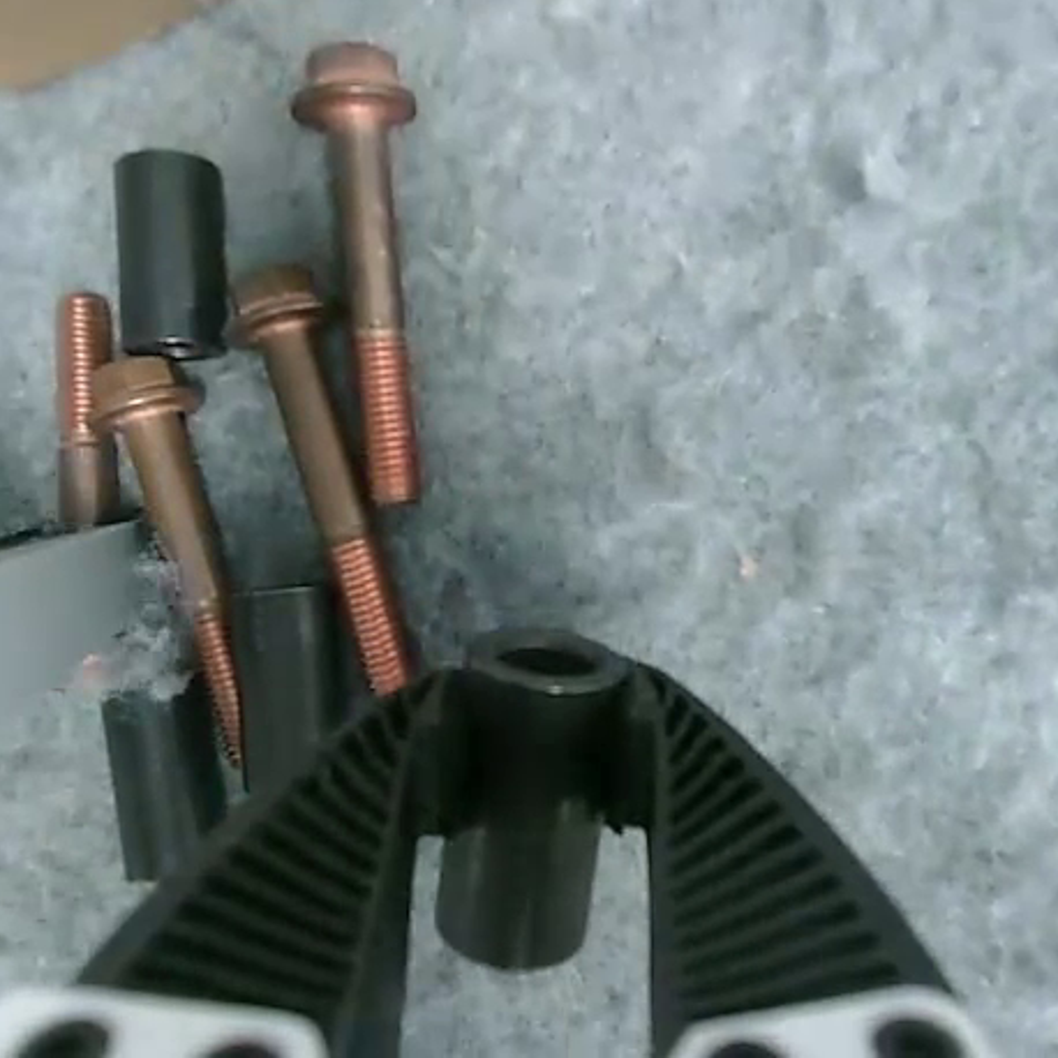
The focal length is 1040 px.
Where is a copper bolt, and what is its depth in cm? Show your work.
Position in the image: (278, 308)
Edge pixels: (261, 274), (403, 643)
Span in pixels = sqrt((403 - 261)^2 + (643 - 274)^2) = 395 px
Real span ≈ 6.6 cm
Depth = focal length * real span / span in pixels = 1040 * 6.6 / 395 = 17.4 cm
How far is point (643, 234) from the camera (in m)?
0.17
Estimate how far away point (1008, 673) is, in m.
0.14
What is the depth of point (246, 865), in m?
0.09
